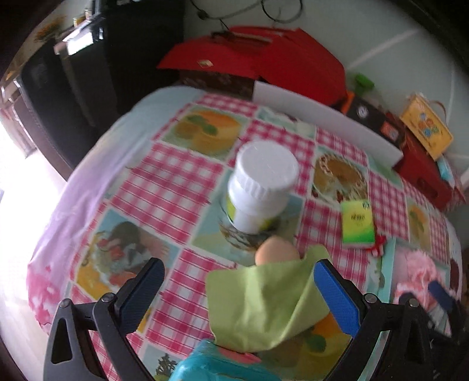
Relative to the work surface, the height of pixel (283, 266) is 2.0 centimetres.
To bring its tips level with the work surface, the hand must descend 7.0 centimetres.
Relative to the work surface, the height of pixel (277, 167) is 9.8 centimetres.
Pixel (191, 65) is 2.4 centimetres above the work surface.
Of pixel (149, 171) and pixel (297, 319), pixel (149, 171) is lower.
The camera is 20.2 centimetres above the work surface.
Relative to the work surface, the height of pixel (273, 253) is 1.5 centimetres.
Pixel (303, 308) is 2.2 centimetres above the work surface.
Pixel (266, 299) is 1.6 centimetres above the work surface.
